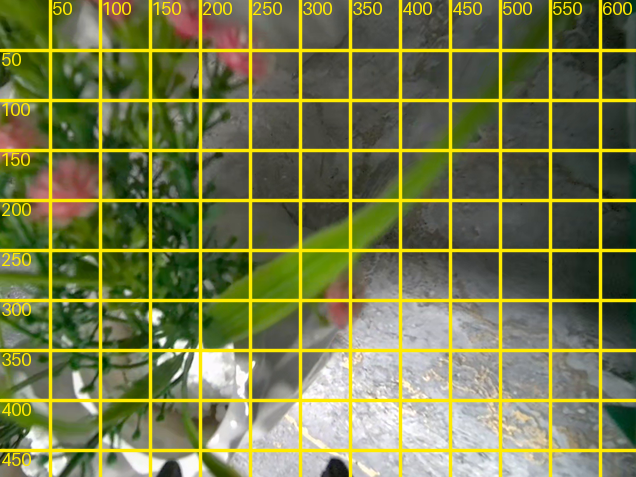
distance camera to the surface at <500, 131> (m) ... 0.160
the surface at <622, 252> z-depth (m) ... 0.149
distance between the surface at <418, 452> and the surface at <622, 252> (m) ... 0.102
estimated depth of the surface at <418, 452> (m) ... 0.172
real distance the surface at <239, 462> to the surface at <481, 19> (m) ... 0.216
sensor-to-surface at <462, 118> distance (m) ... 0.160
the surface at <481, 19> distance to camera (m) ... 0.161
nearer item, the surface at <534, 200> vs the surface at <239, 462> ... surface at <534, 200>
